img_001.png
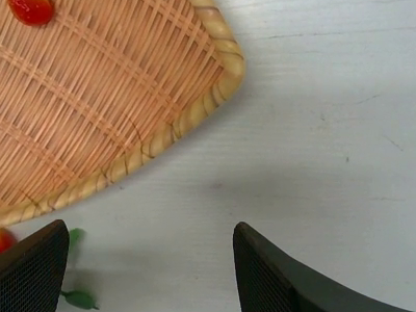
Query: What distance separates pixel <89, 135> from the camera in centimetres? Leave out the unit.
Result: 24.2
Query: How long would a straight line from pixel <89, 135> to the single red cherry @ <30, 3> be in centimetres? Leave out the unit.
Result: 7.9
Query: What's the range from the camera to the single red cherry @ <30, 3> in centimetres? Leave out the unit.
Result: 22.0
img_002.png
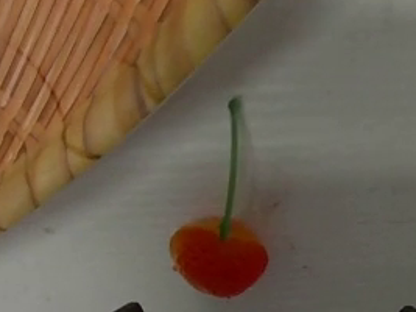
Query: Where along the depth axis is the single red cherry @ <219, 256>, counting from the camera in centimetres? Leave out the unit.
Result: 15.7
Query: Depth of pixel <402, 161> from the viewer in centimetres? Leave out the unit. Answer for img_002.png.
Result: 15.6
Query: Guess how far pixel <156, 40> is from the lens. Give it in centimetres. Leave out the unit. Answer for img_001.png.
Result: 22.0
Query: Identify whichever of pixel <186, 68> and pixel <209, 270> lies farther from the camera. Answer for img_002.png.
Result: pixel <209, 270>
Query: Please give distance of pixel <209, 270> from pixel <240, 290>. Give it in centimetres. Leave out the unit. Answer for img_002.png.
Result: 1.0
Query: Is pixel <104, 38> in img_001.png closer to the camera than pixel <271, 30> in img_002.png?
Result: No
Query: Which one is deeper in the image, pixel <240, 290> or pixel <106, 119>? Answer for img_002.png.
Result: pixel <240, 290>
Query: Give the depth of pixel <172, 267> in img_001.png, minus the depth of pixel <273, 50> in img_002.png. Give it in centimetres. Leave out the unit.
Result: 13.0
